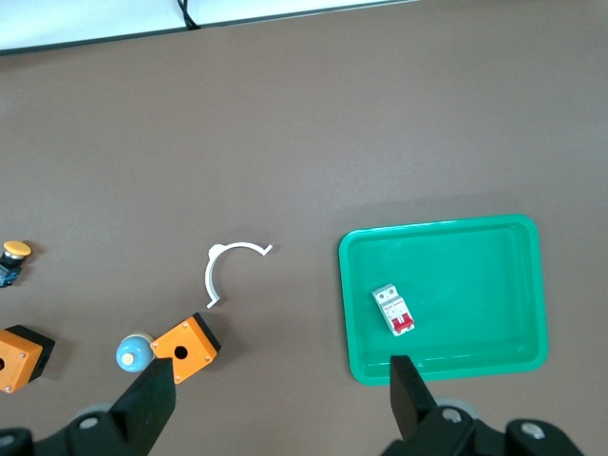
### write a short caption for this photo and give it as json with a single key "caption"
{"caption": "top-down view of a robot gripper over a table with a tray and a few scattered parts"}

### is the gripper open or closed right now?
it's open, with its two dark fingers spread well apart.

### Tell me how far it is between the green tray seen at (x=518, y=286) and the spot at pixel (x=571, y=227). Spell it out.
Fourteen centimetres

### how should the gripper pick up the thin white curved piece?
grip it gently across the middle of the curve so it doesn't bend or snap.

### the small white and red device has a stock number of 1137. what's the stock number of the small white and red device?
its stock number is 1137.

